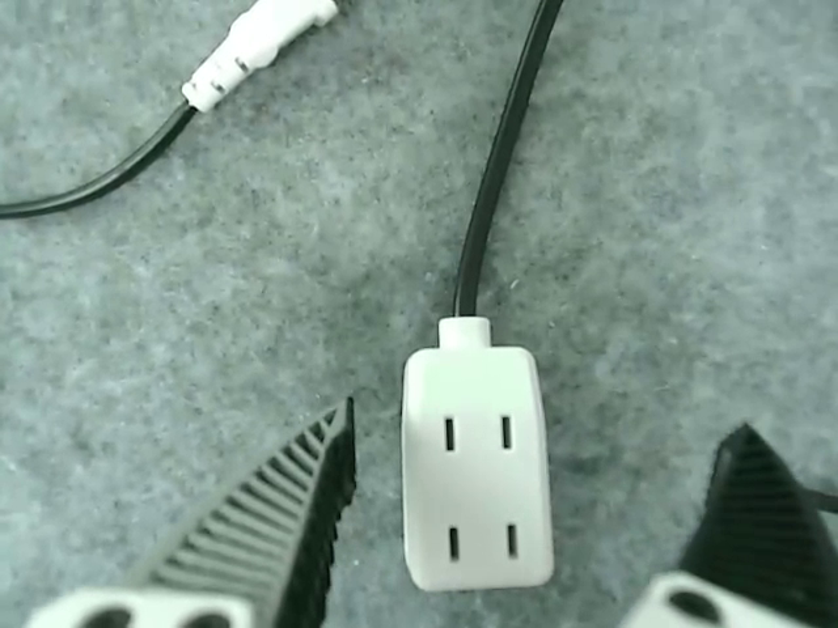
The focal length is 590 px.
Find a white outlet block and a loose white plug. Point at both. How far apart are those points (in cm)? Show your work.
White outlet block: pixel (474, 471), depth ≈ 11.0 cm
Loose white plug: pixel (254, 39), depth ≈ 11.5 cm
Difference in the image plane ≈ 9.2 cm
Depth difference = 11.5 − 11.0 = 0.5 cm
Distance = √(difference in the image plane² + depth difference²) = √(9.2² + 0.5²) = 9.2 cm
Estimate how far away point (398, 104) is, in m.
0.123
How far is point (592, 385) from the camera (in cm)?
13.4
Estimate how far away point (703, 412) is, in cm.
13.5
